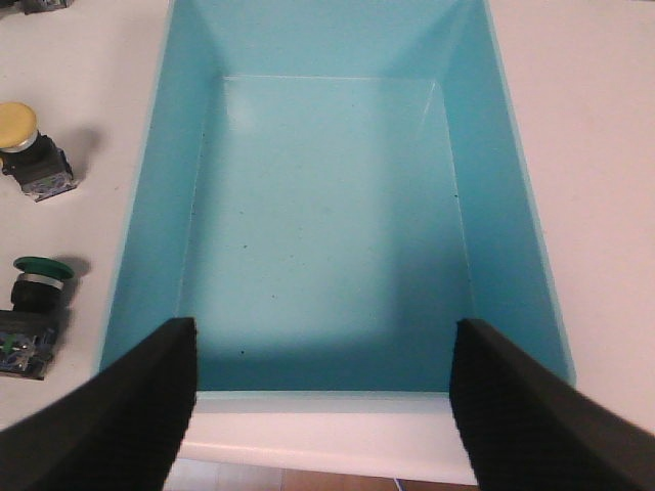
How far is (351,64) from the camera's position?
45.4 cm

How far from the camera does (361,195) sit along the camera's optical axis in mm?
409

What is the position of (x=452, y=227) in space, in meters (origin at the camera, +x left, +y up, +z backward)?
(-0.102, 0.005, -0.401)

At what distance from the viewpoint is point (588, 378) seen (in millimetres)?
355

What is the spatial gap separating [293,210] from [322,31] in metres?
0.153

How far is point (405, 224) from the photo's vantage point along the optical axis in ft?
1.310

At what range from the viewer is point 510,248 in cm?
31.9

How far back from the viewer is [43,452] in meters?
0.063

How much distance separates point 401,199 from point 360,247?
0.183ft

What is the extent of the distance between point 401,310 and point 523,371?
280 mm

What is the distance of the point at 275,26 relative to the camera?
1.363 feet

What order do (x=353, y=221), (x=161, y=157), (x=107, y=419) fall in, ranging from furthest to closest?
(x=353, y=221) → (x=161, y=157) → (x=107, y=419)

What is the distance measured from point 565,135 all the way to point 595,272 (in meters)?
0.132

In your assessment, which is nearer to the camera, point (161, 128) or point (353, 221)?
point (161, 128)

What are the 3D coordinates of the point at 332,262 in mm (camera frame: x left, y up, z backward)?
(-6, -22, -380)

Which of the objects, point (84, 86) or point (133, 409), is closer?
point (133, 409)

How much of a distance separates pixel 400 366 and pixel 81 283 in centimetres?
23.7

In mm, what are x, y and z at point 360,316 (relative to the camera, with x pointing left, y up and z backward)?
(-26, -60, -362)

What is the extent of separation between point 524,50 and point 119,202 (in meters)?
0.403

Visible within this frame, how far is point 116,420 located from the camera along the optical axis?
74 millimetres

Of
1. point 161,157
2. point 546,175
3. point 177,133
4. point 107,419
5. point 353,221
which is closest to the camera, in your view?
point 107,419

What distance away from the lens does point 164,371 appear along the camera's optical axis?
0.308 feet

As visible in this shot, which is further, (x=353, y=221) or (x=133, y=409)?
(x=353, y=221)
